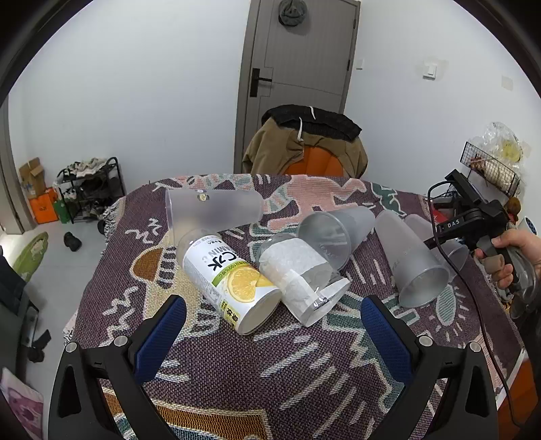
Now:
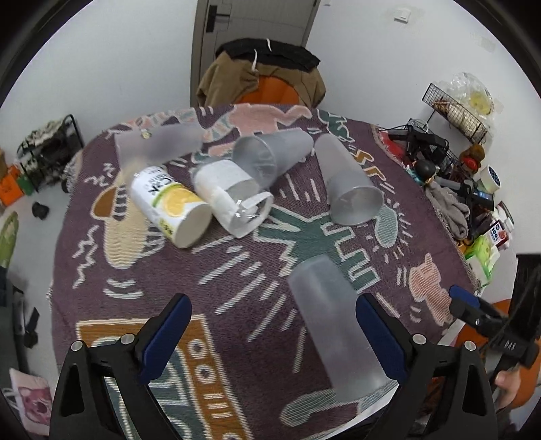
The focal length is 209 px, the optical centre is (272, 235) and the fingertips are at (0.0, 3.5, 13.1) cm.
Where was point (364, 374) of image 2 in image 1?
out of view
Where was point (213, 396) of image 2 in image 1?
out of view
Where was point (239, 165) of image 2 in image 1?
[311, 245]
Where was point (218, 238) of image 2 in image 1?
[284, 326]
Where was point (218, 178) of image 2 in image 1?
[291, 260]
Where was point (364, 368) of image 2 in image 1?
out of view
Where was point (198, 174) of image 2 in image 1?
[265, 252]
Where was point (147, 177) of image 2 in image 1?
[207, 247]
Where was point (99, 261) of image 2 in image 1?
[135, 328]
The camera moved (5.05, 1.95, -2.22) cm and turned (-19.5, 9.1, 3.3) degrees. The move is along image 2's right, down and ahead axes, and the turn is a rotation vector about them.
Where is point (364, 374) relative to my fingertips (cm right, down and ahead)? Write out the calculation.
Same point in image 1: out of view, so can't triangulate
Estimated depth ≈ 14.3 cm
Right of the camera ≈ 8.3 cm
Down from the camera ≈ 12.5 cm
From the fingertips = (right, down, depth) - fingertips = (8.3, 12.5, 14.3) - (0.0, 3.5, 13.1) = (8.3, 9.0, 1.2) cm
Would closing now pinch that exact spot? no
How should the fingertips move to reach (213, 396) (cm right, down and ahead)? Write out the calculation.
Same point in image 1: out of view, so can't triangulate
Estimated depth ≈ 16.7 cm
Right of the camera ≈ -6.3 cm
Down from the camera ≈ 17.3 cm
From the fingertips = (right, down, depth) - fingertips = (-6.3, 17.3, 16.7) - (0.0, 3.5, 13.1) = (-6.3, 13.8, 3.6) cm
Would closing now pinch that exact spot? no
